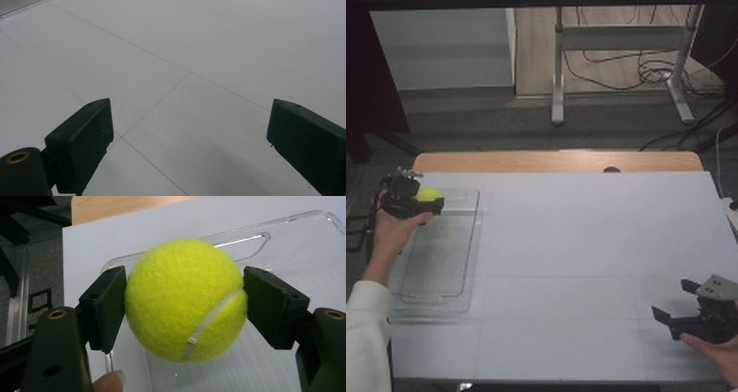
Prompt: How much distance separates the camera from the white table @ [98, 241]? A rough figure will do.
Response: 0.22 m

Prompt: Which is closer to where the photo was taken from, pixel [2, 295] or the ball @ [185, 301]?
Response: The ball @ [185, 301]

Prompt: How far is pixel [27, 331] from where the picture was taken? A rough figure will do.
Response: 0.86 m

